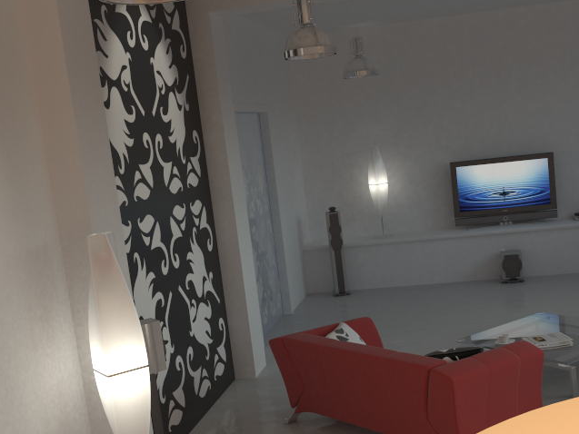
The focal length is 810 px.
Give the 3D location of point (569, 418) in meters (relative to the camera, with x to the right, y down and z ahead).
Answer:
(0.42, 0.30, 1.17)

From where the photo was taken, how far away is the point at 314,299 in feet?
34.8

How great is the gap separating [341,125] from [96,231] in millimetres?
7076

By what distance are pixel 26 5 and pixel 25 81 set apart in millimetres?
406

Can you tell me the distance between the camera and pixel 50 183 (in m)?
4.53

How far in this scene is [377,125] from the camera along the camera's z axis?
11.2m

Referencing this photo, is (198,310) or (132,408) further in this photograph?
(198,310)

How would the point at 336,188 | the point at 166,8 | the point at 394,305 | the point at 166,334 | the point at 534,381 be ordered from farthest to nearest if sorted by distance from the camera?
the point at 336,188, the point at 394,305, the point at 166,8, the point at 166,334, the point at 534,381

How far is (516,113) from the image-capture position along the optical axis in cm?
1077

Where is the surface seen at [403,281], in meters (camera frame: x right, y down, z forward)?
(1.53, 0.86, 10.76)

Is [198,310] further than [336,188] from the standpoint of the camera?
No

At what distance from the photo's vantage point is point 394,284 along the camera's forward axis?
35.4 feet

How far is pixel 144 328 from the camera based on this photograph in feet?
16.6

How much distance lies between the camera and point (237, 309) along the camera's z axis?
24.2 feet

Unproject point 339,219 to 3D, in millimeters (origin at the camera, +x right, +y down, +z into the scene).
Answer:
(655, 31, 10519)

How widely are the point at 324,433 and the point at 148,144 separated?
247 centimetres

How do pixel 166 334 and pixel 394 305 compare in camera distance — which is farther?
pixel 394 305

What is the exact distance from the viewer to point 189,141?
6869 mm

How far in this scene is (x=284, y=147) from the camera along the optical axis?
1048cm

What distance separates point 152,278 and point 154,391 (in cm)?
94

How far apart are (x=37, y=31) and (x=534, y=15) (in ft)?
25.7

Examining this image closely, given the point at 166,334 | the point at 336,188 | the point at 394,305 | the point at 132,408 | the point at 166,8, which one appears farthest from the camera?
the point at 336,188

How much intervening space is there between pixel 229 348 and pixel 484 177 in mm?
4915
